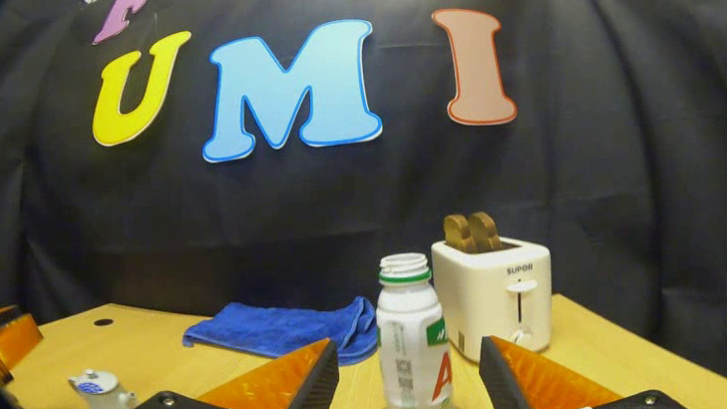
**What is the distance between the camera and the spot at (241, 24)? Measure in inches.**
Approximately 22.8 in.

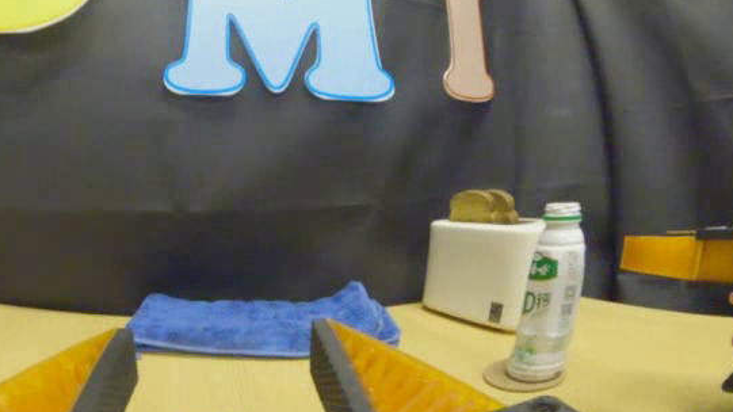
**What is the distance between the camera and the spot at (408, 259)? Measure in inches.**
Approximately 31.2 in.

